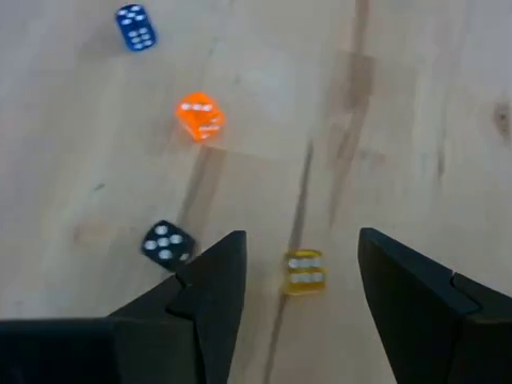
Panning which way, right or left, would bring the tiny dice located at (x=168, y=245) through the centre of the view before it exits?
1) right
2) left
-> 2
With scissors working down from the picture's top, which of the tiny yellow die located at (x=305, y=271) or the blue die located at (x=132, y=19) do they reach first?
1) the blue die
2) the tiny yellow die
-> 1
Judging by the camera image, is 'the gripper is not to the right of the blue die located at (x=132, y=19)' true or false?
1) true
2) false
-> 2
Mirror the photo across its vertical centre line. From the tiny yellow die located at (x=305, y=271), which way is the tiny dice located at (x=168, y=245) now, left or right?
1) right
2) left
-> 1
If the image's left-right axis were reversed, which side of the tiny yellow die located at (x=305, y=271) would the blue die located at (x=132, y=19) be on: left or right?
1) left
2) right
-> 2
